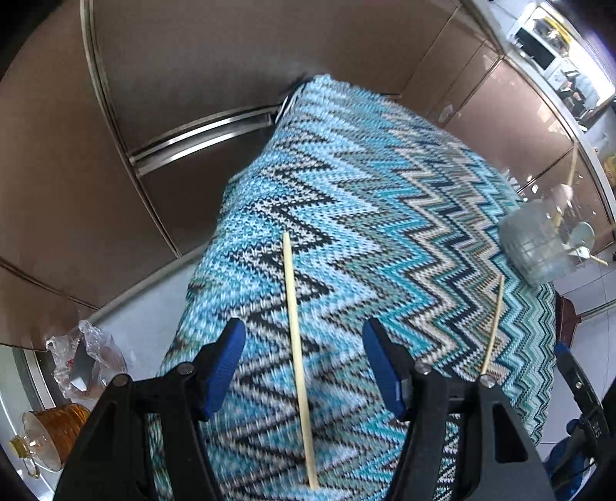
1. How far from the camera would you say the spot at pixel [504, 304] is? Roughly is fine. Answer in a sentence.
The spot at pixel [504, 304] lies at roughly 21 cm from the camera.
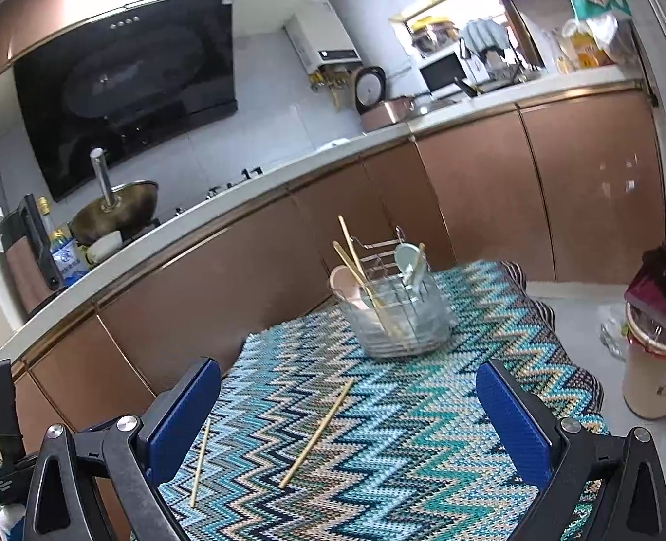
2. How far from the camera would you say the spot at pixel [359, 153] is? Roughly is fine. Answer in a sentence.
The spot at pixel [359, 153] lies at roughly 90 cm from the camera.
